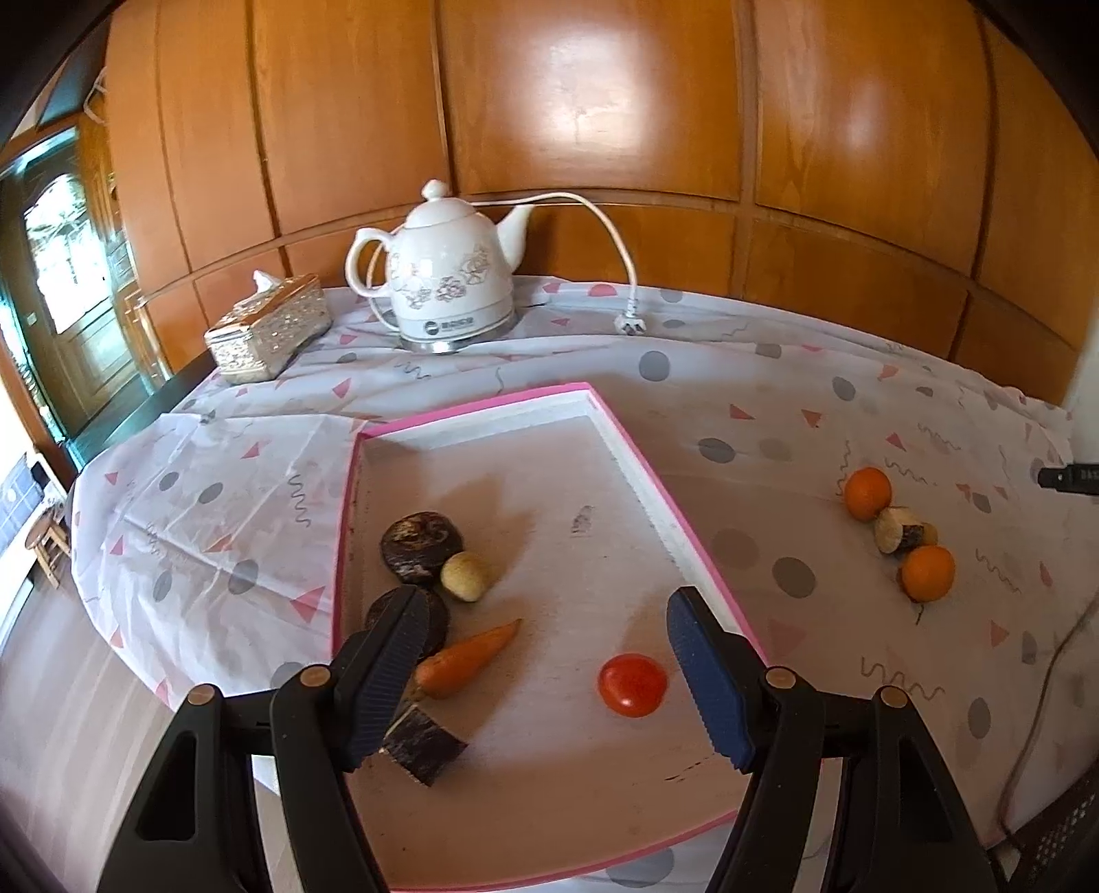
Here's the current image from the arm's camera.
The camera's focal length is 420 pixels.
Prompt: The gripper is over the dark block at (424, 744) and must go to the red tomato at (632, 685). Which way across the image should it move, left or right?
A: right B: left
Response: A

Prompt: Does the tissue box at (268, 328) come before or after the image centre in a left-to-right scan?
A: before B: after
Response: A

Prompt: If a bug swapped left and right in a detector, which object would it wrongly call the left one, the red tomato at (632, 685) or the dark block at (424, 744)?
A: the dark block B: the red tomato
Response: B

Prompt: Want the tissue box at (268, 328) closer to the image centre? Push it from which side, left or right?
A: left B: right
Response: A

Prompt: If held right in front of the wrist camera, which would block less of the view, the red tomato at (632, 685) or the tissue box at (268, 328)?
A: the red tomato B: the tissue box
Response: A

